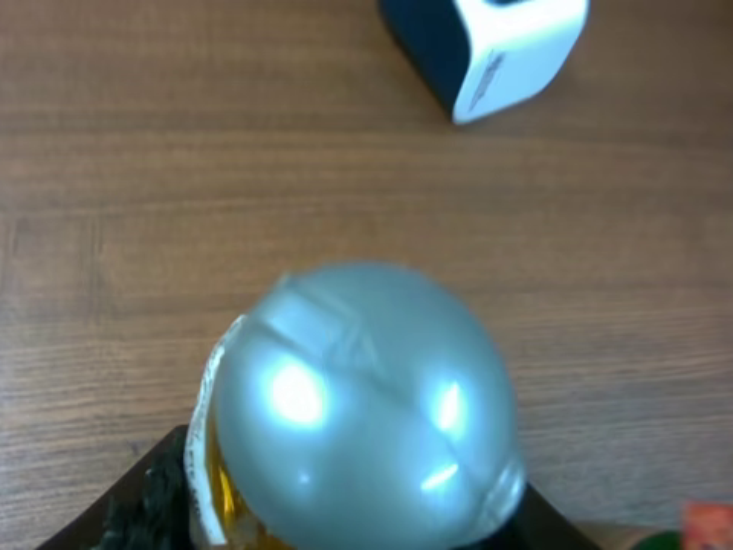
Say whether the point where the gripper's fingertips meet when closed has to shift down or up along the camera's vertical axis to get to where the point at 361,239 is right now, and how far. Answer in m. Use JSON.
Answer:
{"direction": "up", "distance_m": 0.053}

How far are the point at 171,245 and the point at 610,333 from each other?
23.2 centimetres

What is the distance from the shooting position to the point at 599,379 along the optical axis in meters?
0.26

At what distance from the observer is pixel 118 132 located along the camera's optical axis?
24.6 centimetres

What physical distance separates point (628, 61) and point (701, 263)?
0.16 m

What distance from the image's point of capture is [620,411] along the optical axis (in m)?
0.26

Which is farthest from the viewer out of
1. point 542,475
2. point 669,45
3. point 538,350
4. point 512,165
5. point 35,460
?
point 669,45

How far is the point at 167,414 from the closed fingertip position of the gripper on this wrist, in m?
0.13

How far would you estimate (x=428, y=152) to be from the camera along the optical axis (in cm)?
29.4

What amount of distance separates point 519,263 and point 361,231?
9.0cm

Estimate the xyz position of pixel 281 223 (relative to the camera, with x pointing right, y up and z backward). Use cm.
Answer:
(-4.3, 2.6, -25.0)

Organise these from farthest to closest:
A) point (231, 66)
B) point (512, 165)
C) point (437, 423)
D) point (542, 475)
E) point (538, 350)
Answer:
point (512, 165), point (231, 66), point (538, 350), point (542, 475), point (437, 423)

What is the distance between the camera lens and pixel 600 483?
24.0 cm

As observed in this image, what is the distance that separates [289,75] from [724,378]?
11.67 inches

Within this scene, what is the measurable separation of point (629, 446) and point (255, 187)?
22.6cm

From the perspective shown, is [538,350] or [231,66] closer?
[538,350]

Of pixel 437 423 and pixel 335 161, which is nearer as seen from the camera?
pixel 437 423

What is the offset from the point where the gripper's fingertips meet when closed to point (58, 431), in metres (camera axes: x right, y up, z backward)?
(-0.113, -0.028, -0.091)

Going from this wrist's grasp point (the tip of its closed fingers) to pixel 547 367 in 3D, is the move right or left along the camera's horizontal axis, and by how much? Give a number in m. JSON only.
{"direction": "right", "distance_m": 0.100}

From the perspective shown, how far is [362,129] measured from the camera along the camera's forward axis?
0.29 meters

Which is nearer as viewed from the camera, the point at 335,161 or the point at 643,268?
the point at 335,161

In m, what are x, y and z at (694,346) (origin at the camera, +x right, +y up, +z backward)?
(0.180, -0.039, -0.288)

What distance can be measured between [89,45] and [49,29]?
23 millimetres

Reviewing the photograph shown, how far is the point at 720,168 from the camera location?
1.169 feet

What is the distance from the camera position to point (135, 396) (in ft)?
0.65

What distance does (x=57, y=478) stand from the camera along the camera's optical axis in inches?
7.05

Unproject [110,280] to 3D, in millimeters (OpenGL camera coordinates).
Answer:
(-116, -2, -215)
